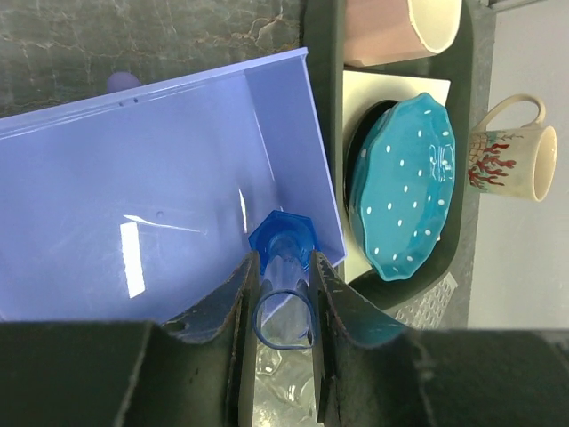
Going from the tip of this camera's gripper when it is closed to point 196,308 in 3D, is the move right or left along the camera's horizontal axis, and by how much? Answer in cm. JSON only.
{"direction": "left", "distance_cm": 2.2}

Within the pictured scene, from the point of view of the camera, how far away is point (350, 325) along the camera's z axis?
73 millimetres

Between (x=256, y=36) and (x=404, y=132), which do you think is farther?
(x=404, y=132)

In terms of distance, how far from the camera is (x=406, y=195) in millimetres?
388

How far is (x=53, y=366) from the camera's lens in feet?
0.103

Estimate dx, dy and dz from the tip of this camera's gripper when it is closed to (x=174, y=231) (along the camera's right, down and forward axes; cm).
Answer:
(-8.6, -0.6, 11.8)

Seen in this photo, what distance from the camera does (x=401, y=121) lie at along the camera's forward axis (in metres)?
0.349

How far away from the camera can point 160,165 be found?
0.253m

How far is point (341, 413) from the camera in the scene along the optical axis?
0.062 meters

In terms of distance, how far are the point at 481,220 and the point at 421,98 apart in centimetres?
45.7

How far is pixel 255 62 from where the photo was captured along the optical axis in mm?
211

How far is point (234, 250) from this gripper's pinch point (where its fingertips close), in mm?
162

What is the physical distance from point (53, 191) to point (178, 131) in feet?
0.298

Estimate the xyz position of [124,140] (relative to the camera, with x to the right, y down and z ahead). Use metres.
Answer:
(-0.111, -0.050, 0.235)

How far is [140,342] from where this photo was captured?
3.3cm

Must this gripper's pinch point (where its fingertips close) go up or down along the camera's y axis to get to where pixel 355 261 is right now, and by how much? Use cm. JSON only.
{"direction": "down", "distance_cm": 3.1}

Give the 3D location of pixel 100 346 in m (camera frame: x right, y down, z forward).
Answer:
(-0.018, 0.012, 0.032)

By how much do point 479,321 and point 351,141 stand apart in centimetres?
61.2

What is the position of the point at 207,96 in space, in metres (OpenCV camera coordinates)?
(-0.063, -0.091, 0.269)

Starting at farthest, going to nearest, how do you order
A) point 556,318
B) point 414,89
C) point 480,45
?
point 556,318 → point 480,45 → point 414,89

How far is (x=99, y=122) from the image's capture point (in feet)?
0.731

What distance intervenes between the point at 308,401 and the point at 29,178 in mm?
350

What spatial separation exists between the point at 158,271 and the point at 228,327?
8.31 inches

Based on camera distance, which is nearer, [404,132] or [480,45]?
[404,132]

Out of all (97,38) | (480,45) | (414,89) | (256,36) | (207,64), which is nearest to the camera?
(97,38)

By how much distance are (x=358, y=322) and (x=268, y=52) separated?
0.284 metres

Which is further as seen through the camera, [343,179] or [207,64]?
[343,179]
